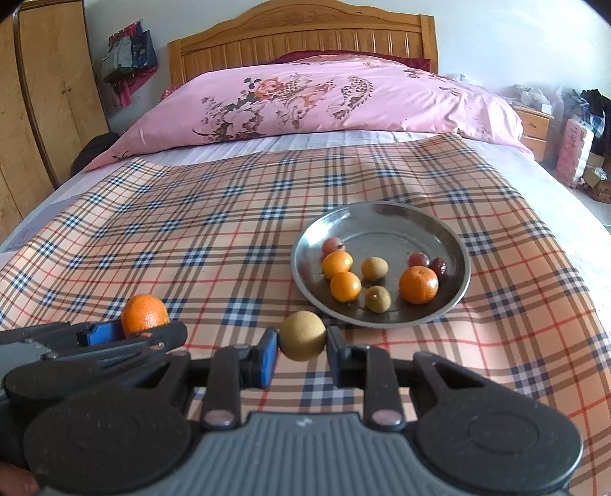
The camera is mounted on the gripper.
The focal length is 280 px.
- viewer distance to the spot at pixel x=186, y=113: 0.80 m
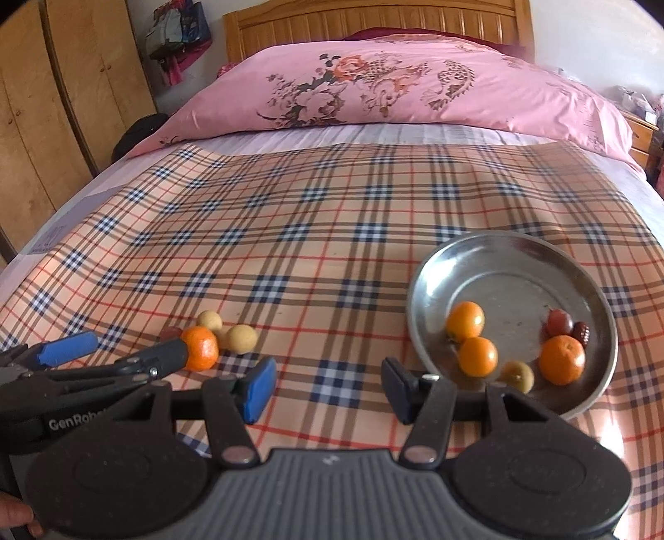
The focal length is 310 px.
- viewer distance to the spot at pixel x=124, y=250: 0.46 m
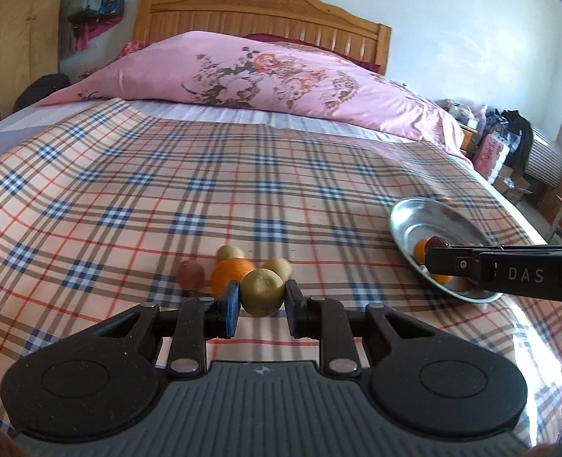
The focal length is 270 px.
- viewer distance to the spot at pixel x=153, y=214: 0.32 m
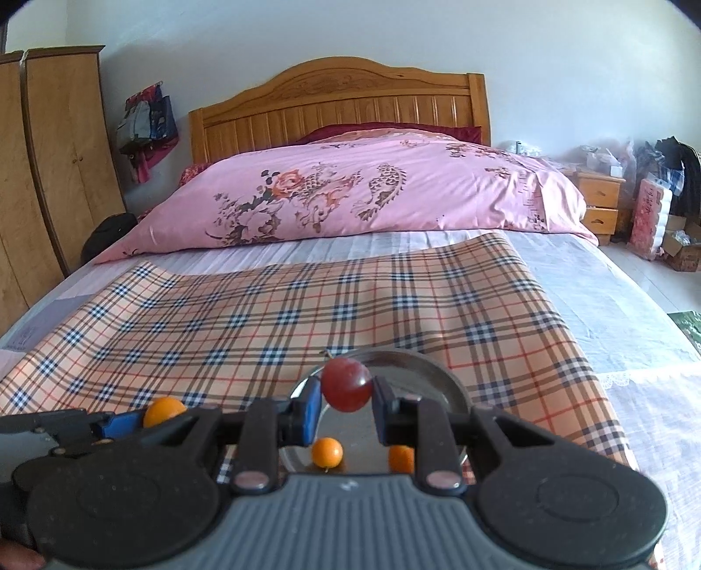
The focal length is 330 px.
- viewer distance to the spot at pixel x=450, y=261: 0.63 m
